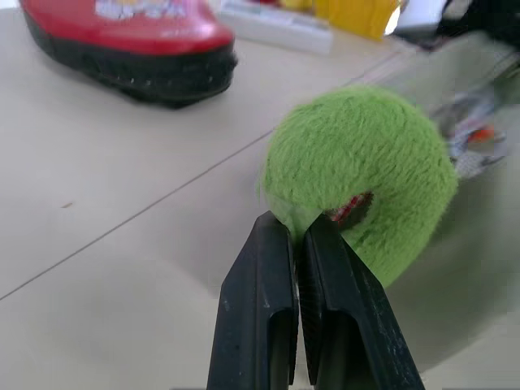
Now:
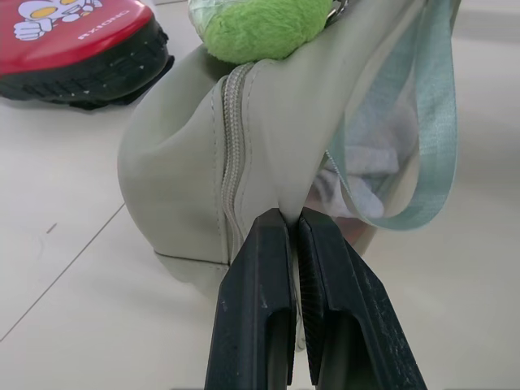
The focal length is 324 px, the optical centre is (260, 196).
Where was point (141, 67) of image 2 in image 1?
[210, 79]
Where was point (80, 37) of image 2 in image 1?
[159, 34]
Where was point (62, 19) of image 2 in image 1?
[145, 12]
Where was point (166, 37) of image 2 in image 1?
[237, 62]
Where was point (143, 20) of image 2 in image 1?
[224, 41]
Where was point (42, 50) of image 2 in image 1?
[121, 31]
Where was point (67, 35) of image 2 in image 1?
[147, 28]
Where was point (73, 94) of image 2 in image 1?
[133, 81]
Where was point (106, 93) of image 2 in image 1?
[166, 92]
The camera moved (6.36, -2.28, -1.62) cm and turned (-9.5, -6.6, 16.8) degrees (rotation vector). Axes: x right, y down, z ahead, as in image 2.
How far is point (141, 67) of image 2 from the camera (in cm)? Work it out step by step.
Match in image 1: (210, 79)
Lens distortion: small
Without the rotation = (210, 79) rotated by (9.5, 6.6, -16.8) degrees = (204, 33)
Shift in x = 204 - 141 = 63 px
Pixels from centre = 204 - 260 = -56 px
Depth = (focal length · move right - pixels from centre · move ahead) / shift = (324 · 6.36 - (-56) · (-1.62)) / 63 = (2060.64 - 90.72) / 63 = 1969.92 / 63 = 31.3 cm
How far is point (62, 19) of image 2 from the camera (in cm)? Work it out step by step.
Match in image 1: (145, 12)
Lens distortion: small
Without the rotation = (145, 12) rotated by (9.5, 6.6, -16.8) degrees = (117, -15)
Shift in x = 117 - 62 = 55 px
Pixels from centre = 117 - 260 = -143 px
Depth = (focal length · move right - pixels from centre · move ahead) / shift = (324 · 6.36 - (-143) · (-1.62)) / 55 = (2060.64 - 231.66) / 55 = 1828.98 / 55 = 33.3 cm
